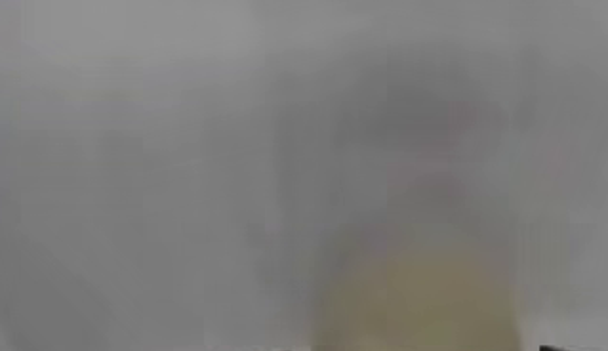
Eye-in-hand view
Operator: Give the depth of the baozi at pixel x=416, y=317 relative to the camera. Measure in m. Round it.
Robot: 0.24m.
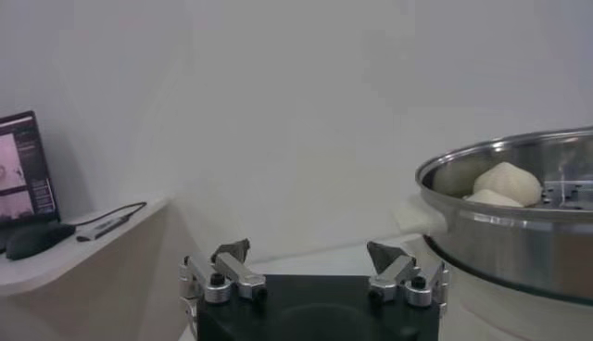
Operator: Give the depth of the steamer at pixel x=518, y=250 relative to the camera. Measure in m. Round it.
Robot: 0.24m.
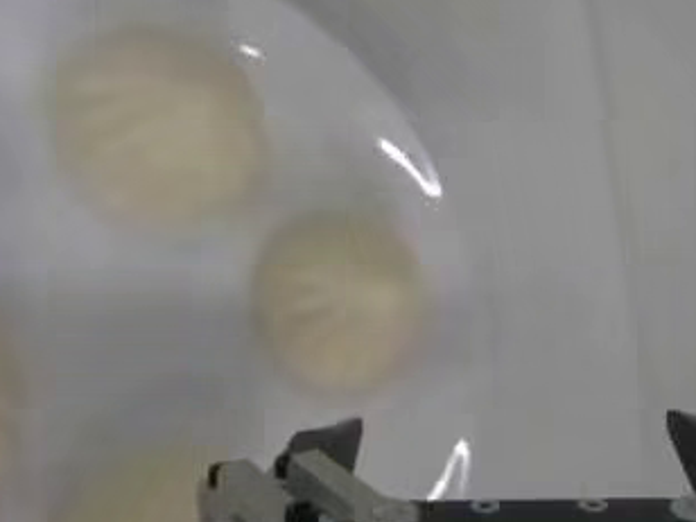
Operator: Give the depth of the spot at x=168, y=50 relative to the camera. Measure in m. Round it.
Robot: 0.33m.
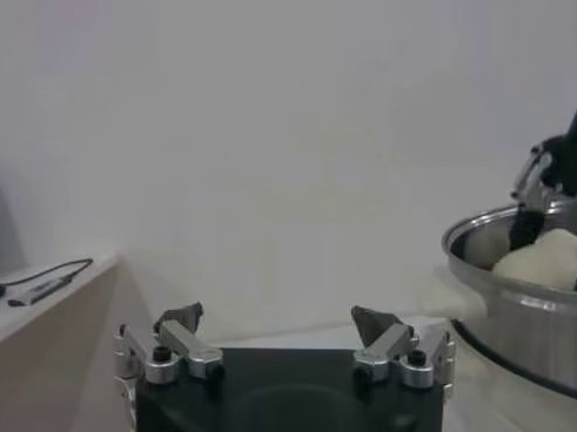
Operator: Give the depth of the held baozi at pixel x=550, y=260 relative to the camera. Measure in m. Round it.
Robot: 0.32m.
